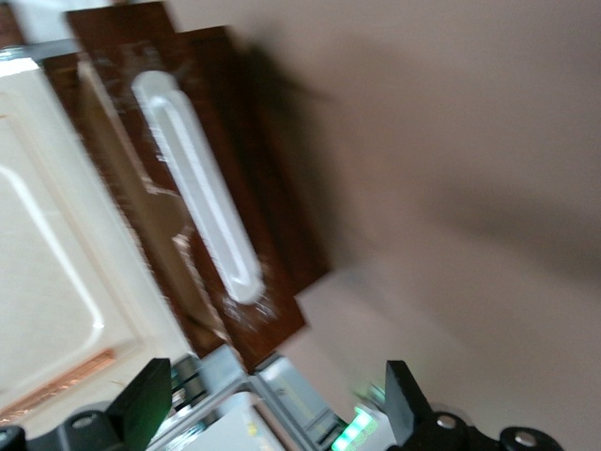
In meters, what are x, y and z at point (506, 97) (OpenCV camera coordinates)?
(0.137, -0.090, 0.244)

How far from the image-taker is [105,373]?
15.05 inches

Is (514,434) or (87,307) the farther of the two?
(87,307)

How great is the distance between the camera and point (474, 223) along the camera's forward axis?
0.308 metres

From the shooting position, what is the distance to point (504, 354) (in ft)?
1.151

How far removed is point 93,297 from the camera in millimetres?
376

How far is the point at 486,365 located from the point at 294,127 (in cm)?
33.9

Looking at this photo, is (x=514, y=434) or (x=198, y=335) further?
(x=198, y=335)

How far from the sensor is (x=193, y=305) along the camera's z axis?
423 millimetres

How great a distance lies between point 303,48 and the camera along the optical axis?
0.367 m

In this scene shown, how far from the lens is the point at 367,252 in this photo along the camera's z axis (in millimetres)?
444

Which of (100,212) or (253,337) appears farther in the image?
(100,212)

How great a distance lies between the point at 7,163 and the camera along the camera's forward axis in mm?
340

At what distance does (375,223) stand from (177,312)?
9.67 inches

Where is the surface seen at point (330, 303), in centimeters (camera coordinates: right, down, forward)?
(4.3, 11.8, 58.8)

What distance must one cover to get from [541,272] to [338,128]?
0.228 metres

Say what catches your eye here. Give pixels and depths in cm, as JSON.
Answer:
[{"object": "long white bar", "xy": [198, 188], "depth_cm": 30.5}]

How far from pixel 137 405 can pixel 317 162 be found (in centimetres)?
35.8
